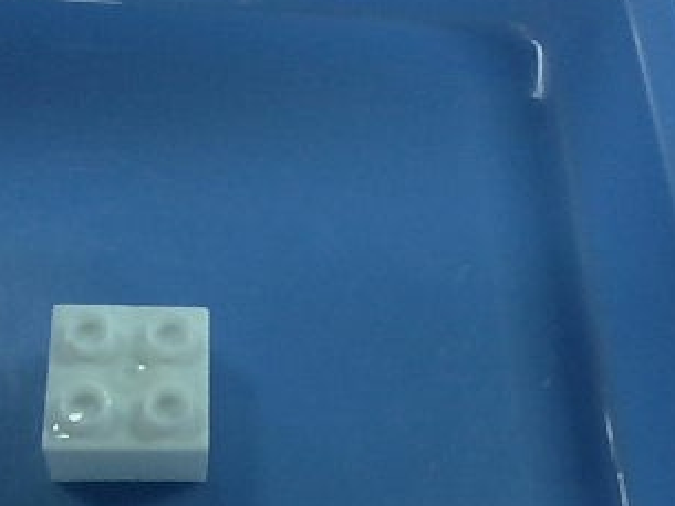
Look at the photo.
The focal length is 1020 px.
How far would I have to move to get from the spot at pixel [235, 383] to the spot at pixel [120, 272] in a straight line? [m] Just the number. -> 0.038
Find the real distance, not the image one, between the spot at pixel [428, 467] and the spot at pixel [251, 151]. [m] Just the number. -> 0.092
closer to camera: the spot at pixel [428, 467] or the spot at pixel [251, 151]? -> spot at pixel [428, 467]
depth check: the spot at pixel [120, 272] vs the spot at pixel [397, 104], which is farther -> spot at pixel [397, 104]
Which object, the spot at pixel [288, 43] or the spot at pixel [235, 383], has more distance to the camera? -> spot at pixel [288, 43]
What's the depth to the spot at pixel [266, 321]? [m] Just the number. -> 0.234
